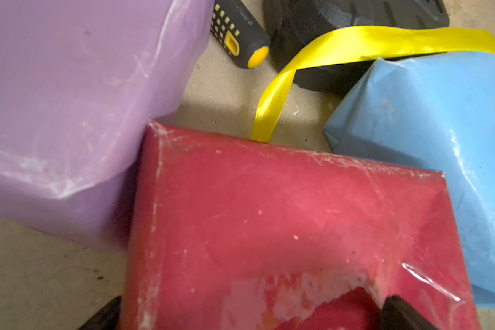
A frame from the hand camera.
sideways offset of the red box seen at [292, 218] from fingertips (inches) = right by 0.4
